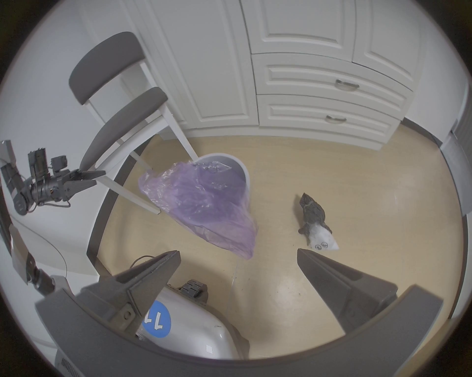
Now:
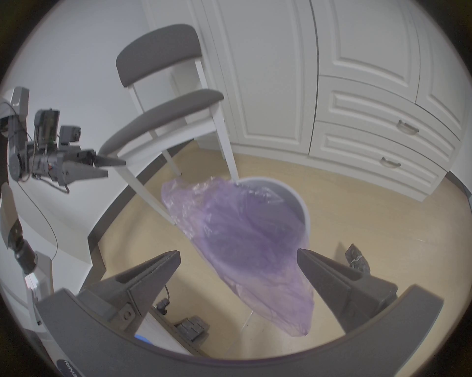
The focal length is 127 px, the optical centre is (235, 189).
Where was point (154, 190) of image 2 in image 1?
[132, 188]
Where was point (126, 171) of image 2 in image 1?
[105, 178]
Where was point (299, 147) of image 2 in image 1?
[249, 120]
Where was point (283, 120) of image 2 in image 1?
[229, 100]
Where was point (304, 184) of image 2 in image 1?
[259, 151]
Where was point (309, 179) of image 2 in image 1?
[264, 146]
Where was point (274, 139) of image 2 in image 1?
[226, 118]
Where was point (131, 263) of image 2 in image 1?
[131, 261]
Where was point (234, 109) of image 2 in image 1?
[185, 98]
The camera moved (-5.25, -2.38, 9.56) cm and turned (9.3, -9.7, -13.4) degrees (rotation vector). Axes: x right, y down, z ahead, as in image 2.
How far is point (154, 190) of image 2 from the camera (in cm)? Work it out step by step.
Match in image 1: (132, 188)
Lens distortion: too large to triangulate
Estimated depth ≈ 77.5 cm
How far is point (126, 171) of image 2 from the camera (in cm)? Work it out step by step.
Match in image 1: (105, 178)
Lens distortion: too large to triangulate
Estimated depth ≈ 31.9 cm
